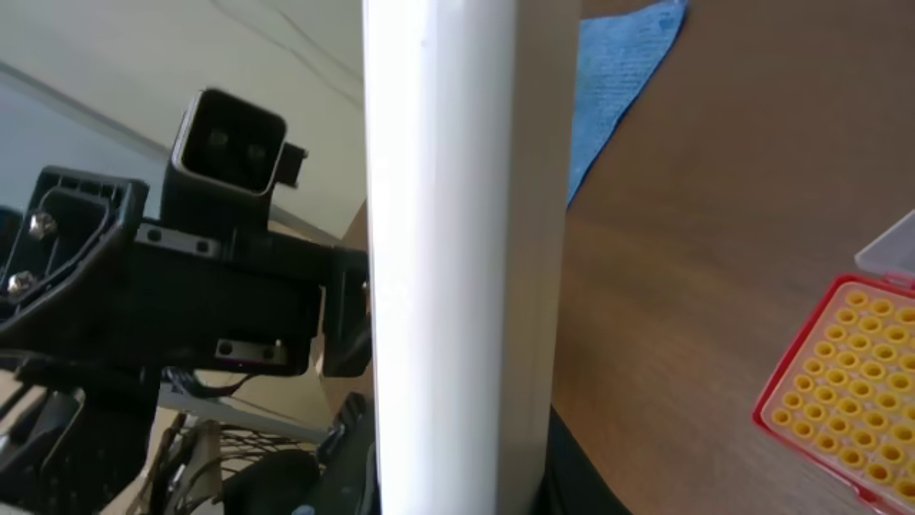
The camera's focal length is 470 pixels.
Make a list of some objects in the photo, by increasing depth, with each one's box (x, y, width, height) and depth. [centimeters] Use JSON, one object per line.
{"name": "clear plastic lid", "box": [855, 210, 60, 73], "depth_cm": 22.2}
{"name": "blue cloth", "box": [566, 1, 120, 202], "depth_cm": 50.1}

